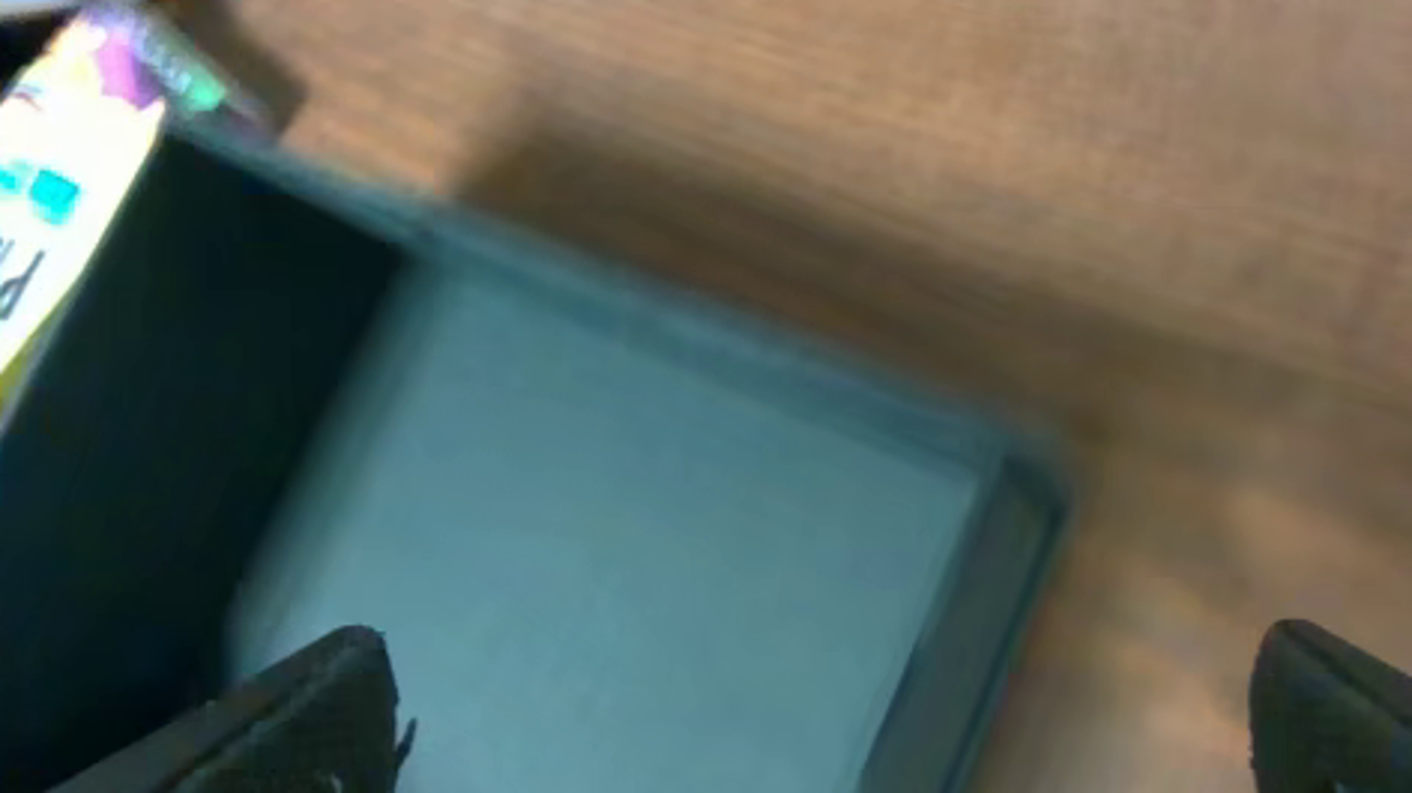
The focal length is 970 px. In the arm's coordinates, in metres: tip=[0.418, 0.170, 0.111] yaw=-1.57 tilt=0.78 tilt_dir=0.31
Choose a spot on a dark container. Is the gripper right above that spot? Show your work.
Dark container: pixel (381, 420)
Going straight down, the gripper lands at: (964, 679)
Error right in the image: about -0.155 m
Error up in the image: about 0.064 m
Image right, in the arm's axes = (cos(yaw), sin(yaw)) = (cos(-1.57), sin(-1.57)) = (0.001, -1.000)
Image up, in the arm's axes = (-sin(yaw), cos(yaw)) = (1.000, 0.001)
Move = error right * image right + error up * image up = -0.155 * (0.001, -1.000) + 0.064 * (1.000, 0.001) = (0.064, 0.155) m
Target = tip + move = (0.418, 0.170) + (0.064, 0.155) = (0.482, 0.325) m
Distance to move = sqrt(0.064^2 + 0.155^2) = 0.168 m
Lined up (within 0.02 m)? 0.168 >= 0.02, so no
